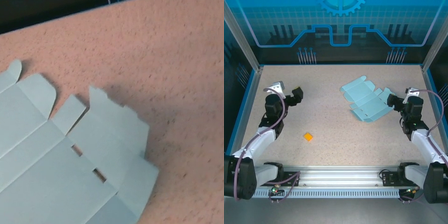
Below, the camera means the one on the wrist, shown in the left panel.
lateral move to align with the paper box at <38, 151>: left by 8.6 centimetres
